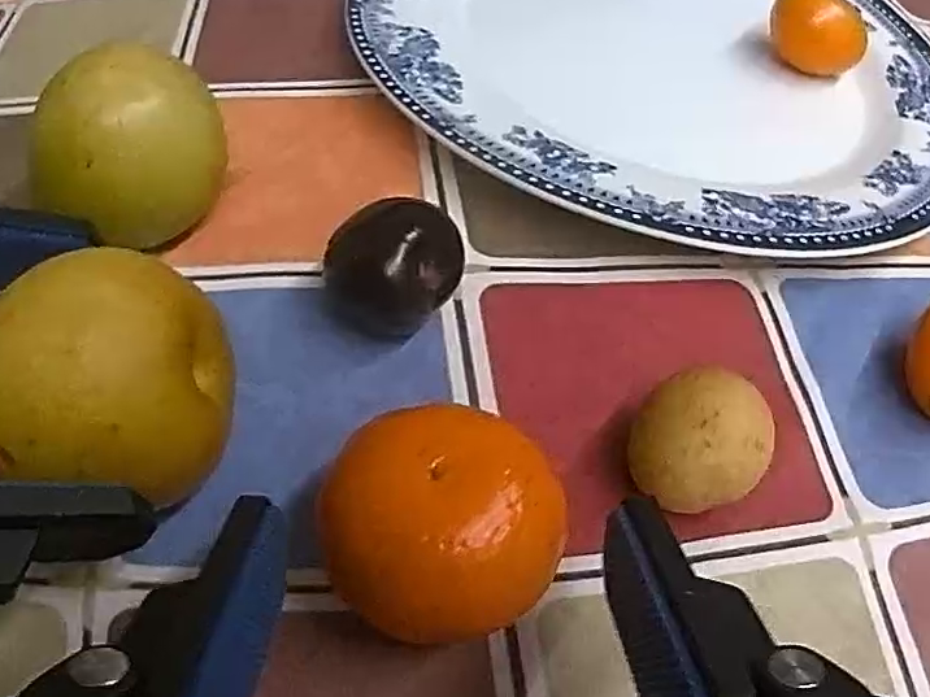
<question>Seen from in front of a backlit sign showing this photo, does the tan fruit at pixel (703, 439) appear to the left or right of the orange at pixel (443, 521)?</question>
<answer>right</answer>
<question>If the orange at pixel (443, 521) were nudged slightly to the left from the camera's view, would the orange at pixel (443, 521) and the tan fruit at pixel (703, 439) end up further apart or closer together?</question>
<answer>further apart</answer>
